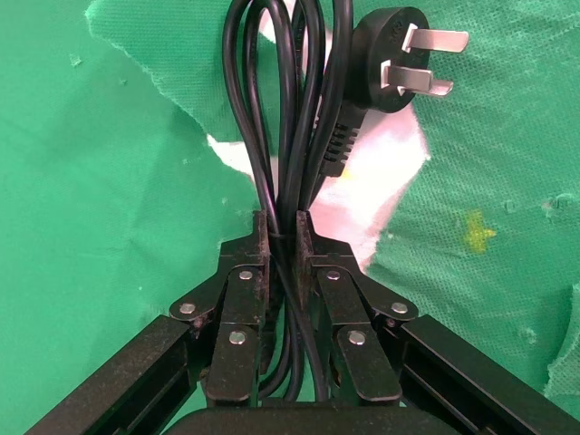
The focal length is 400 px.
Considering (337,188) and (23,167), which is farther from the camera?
(23,167)

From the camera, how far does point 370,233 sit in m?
0.18

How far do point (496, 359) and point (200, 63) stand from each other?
0.594 feet

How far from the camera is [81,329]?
0.24 meters

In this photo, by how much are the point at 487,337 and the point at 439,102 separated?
4.09 inches

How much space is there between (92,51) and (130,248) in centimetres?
11.2

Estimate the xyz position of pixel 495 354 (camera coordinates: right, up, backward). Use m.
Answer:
(0.090, -0.061, -0.179)

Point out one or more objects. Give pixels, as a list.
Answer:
- power cord [285,118]

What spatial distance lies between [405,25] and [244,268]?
0.10 metres

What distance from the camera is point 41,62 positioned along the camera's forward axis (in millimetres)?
220

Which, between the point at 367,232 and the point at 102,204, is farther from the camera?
the point at 102,204

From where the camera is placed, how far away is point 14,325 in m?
0.26

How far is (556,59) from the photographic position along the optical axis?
15.8 cm

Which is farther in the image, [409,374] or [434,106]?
[434,106]

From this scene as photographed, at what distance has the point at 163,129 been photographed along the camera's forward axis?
206 millimetres

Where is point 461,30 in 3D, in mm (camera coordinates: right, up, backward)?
(68, 75, -164)

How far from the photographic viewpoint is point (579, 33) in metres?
0.15

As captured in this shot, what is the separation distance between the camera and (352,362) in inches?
3.46
